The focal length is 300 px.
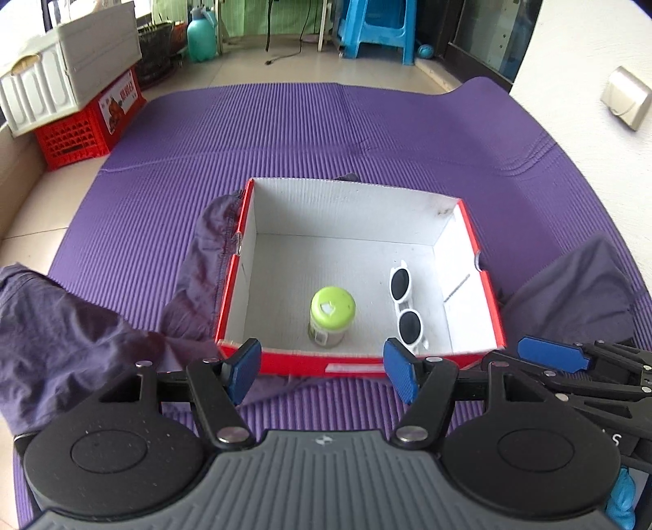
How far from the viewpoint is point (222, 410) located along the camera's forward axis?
0.068 metres

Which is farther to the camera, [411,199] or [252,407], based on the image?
[411,199]

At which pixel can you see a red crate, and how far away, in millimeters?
(89, 122), 515 millimeters

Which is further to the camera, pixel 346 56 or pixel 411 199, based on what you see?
pixel 346 56

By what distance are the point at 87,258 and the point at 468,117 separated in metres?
1.029

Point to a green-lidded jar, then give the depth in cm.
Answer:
(332,316), 29.2 cm

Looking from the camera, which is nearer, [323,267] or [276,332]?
[276,332]

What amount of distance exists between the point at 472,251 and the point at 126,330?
0.399 meters

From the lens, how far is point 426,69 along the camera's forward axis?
107.1 centimetres

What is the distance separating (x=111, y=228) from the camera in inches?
17.52

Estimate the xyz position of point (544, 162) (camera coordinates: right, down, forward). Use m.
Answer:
(0.539, -0.262, 0.562)

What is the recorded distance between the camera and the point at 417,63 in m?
1.133

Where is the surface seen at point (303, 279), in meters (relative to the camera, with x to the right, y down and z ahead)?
(-0.025, 0.012, 0.404)

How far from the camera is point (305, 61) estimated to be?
3.370ft

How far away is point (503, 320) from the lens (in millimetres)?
362

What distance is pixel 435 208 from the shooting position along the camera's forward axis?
0.387 meters

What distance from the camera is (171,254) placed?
42.5cm

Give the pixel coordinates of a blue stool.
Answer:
(376, 29)

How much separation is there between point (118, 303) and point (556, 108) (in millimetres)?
985

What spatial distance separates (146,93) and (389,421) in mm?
1170

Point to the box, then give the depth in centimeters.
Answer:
(292, 272), 40.8 centimeters
